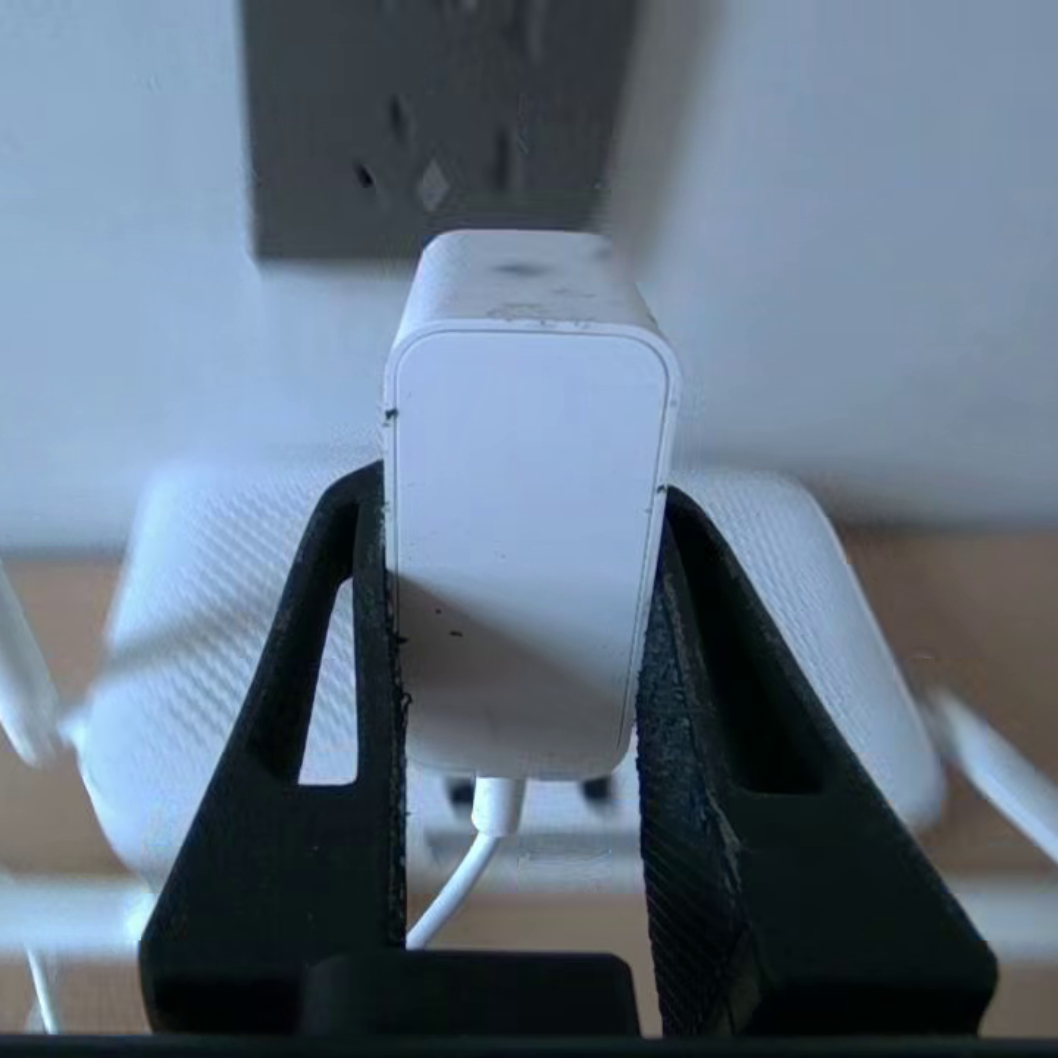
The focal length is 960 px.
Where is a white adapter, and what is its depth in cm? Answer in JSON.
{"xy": [525, 545], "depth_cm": 10.4}
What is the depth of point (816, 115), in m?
0.237
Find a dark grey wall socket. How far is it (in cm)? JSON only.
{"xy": [440, 125], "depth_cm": 21.8}
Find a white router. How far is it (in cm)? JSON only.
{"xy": [805, 588], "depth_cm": 27.5}
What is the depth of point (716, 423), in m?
0.304
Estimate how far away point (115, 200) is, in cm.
23.2
